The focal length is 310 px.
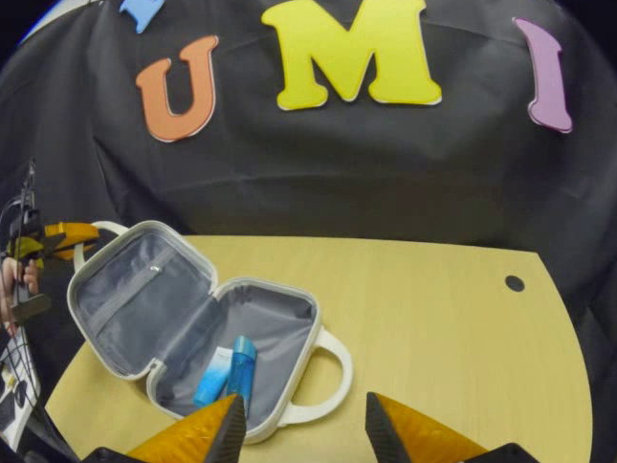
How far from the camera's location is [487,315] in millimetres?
463

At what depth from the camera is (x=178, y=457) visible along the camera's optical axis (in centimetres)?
7.3

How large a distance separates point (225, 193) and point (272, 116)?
0.954 feet

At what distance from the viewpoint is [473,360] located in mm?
384

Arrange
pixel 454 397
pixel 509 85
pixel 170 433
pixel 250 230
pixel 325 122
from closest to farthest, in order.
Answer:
1. pixel 170 433
2. pixel 454 397
3. pixel 509 85
4. pixel 325 122
5. pixel 250 230

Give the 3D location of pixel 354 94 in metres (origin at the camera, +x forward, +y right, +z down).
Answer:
(0.580, 0.096, -0.337)

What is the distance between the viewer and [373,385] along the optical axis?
1.261ft

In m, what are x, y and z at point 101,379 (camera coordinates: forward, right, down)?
(0.423, -0.416, 0.311)

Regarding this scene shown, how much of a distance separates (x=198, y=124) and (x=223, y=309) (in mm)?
574

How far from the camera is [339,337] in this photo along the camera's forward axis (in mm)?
487

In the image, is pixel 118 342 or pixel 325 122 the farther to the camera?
pixel 325 122

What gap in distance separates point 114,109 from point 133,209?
444mm

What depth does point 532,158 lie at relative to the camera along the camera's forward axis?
19.84 inches

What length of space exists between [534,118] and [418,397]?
0.641 m

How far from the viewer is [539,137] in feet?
1.547

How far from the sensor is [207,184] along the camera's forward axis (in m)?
0.838

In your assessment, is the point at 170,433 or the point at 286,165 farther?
the point at 286,165

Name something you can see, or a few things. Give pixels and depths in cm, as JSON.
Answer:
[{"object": "skin care products", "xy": [237, 377], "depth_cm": 38.4}, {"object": "suitcase", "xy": [190, 307], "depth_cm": 47.8}]
